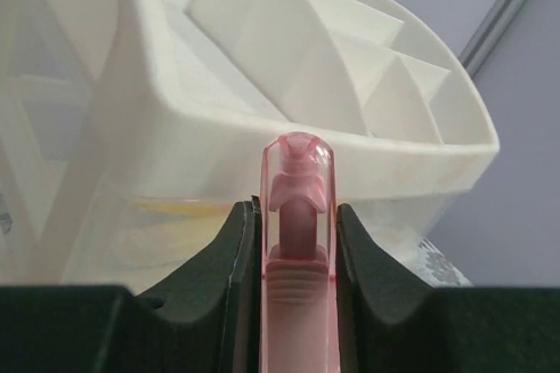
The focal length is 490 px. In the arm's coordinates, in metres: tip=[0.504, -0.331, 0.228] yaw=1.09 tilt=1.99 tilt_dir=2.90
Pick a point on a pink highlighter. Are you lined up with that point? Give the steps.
Pink highlighter: pixel (299, 317)
Spot straight below the gripper: (299, 208)
Error right in the picture: about 0.007 m
Error up in the picture: about -0.033 m
Picture right, in the arm's axes = (cos(yaw), sin(yaw)) = (cos(1.09), sin(1.09)) = (0.462, 0.887)
Picture up, in the arm's axes = (-sin(yaw), cos(yaw)) = (-0.887, 0.462)
Move = error right * picture right + error up * picture up = 0.007 * (0.462, 0.887) + (-0.033) * (-0.887, 0.462) = (0.033, -0.009) m
New position = tip + move = (0.504, -0.331) + (0.033, -0.009) = (0.537, -0.340) m
Length of the move = sqrt(0.033^2 + (-0.009)^2) = 0.034 m
Lined up (within 0.02 m)? 0.034 >= 0.02, so no
